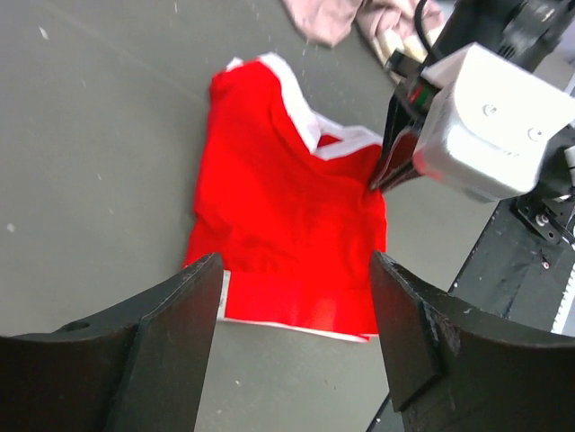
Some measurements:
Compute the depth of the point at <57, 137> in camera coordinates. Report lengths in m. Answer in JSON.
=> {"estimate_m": 0.257}
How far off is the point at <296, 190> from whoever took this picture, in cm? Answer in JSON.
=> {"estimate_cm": 30.0}
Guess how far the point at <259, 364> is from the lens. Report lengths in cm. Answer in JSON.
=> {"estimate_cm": 25.8}
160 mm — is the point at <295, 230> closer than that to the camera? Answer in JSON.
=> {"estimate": false}
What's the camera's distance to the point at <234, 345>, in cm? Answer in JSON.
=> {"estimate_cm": 25.6}
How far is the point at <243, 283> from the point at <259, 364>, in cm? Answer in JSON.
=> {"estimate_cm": 6.1}
